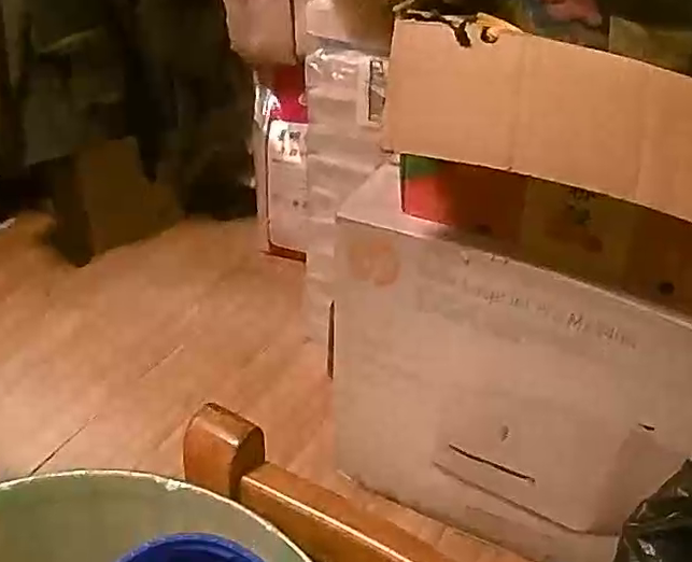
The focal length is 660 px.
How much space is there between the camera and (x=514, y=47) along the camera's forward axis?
0.56 m

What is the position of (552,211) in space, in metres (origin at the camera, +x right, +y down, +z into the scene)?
(0.215, -0.081, 0.669)

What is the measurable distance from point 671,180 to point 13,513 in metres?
0.55

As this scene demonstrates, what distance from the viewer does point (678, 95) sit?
51.5 centimetres

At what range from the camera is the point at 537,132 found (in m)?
0.56

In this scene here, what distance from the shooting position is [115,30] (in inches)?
44.62

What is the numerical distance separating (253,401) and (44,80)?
2.361ft

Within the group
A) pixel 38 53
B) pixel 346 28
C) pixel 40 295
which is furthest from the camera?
pixel 40 295

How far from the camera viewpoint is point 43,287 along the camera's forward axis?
4.577 ft

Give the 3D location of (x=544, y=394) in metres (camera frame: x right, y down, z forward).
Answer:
(0.229, 0.116, 0.732)

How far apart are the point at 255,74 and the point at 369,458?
33.06 inches

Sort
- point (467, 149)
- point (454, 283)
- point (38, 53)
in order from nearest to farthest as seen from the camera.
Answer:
point (467, 149), point (454, 283), point (38, 53)

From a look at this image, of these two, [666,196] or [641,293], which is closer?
[666,196]

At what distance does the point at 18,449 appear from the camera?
979 mm

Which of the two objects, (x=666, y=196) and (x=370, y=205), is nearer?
(x=666, y=196)

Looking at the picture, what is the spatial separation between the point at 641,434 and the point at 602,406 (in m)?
0.06

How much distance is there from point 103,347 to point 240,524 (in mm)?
1043

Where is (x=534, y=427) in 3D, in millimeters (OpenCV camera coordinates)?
(228, 161, 759)

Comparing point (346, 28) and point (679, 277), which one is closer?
point (679, 277)

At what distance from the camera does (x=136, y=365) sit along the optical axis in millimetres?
1180

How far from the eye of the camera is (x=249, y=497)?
30.4cm

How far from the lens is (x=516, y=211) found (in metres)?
0.69

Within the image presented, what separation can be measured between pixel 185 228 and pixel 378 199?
93.8cm
